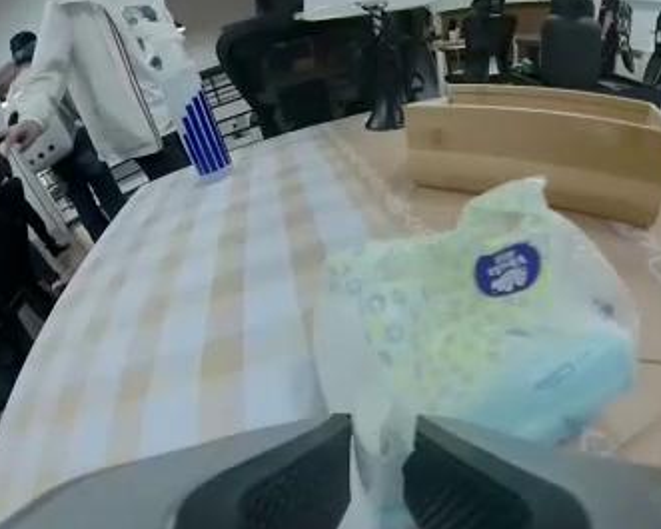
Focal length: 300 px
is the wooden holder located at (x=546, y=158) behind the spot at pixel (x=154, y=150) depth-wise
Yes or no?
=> no
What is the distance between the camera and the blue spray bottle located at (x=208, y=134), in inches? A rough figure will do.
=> 17
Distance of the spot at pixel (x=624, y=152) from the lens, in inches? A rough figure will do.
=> 6
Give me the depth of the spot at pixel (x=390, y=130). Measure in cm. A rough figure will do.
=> 47
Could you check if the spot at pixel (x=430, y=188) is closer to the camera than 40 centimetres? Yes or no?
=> yes
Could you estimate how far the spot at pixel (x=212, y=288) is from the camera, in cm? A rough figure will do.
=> 25
